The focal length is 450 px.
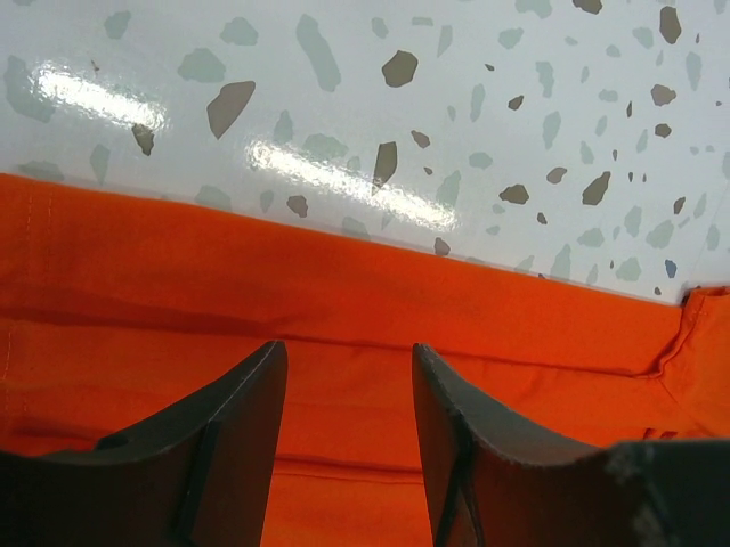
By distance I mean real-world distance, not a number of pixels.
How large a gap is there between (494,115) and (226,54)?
0.132 metres

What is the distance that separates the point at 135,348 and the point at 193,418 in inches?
4.84

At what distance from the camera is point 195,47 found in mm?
175

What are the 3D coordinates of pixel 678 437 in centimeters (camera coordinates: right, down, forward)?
(21.9, 11.4, 31.4)

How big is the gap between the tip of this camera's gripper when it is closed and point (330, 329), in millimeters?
71

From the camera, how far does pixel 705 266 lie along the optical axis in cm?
31.1

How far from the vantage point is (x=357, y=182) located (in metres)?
0.210

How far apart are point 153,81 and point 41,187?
5.8 cm

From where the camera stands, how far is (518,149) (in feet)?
0.779

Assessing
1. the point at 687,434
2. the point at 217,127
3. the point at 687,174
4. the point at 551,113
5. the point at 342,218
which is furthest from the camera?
the point at 687,434

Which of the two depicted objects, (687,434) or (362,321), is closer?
(362,321)

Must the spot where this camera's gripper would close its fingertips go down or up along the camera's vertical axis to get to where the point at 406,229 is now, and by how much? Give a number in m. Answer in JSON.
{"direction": "up", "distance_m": 0.048}

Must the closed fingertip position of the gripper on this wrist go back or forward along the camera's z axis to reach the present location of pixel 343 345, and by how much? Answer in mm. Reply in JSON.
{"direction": "forward", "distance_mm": 75}

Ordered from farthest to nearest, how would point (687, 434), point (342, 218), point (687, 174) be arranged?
point (687, 434)
point (687, 174)
point (342, 218)

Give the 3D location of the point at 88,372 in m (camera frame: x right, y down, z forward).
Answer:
(-0.116, 0.039, 0.179)

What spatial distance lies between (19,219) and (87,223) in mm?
21

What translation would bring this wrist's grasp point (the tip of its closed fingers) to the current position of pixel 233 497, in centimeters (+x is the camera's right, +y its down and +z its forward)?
(-2.0, 2.0, -6.0)

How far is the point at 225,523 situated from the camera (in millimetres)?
84

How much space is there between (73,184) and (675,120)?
0.326m

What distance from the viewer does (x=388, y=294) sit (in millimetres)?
223

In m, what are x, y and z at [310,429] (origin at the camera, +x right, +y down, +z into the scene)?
(-0.031, 0.077, 0.225)

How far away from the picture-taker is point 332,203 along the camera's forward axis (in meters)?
0.209

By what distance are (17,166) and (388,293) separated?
0.160 m

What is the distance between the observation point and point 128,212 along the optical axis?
0.566 feet

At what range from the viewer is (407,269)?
0.224 m

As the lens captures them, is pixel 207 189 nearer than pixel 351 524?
Yes

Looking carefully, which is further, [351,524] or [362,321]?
[351,524]
